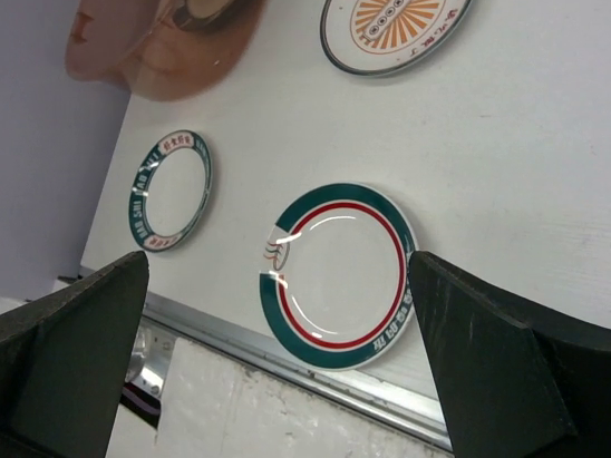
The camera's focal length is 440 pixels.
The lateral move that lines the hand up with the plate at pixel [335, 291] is 6.1 cm to the right.
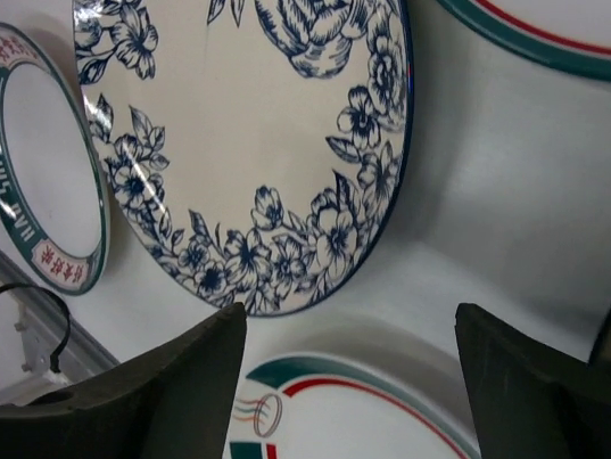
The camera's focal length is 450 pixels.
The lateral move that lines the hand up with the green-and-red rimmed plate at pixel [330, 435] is 1.2 cm to the left.
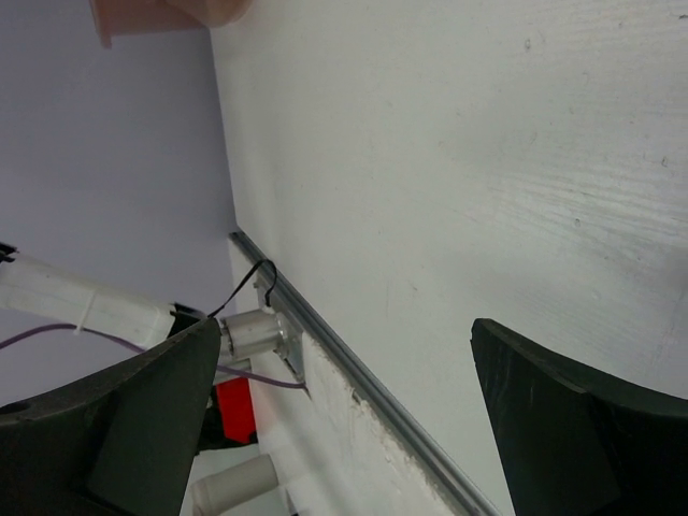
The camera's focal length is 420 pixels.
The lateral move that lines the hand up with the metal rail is 8.0 cm to the right.
